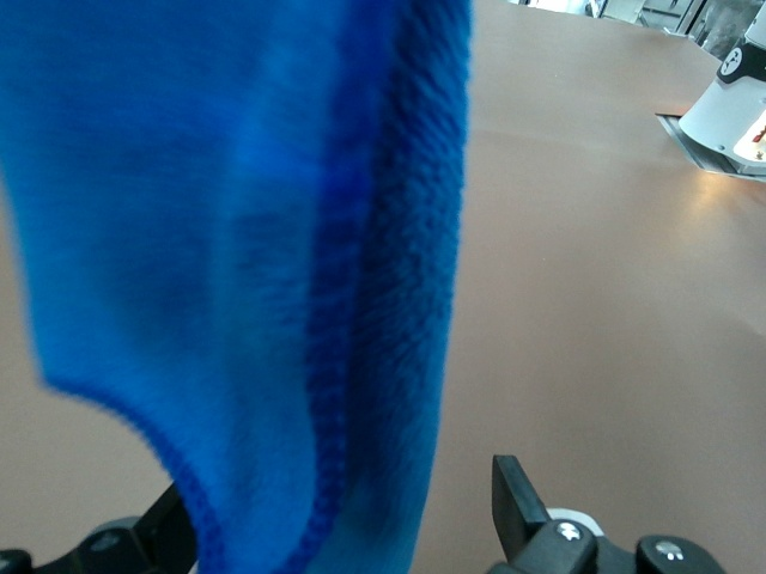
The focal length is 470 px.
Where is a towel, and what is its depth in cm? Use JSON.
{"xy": [241, 239], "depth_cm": 13.7}
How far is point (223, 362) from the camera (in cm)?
14.7
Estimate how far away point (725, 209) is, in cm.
61.8
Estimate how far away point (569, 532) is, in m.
0.10
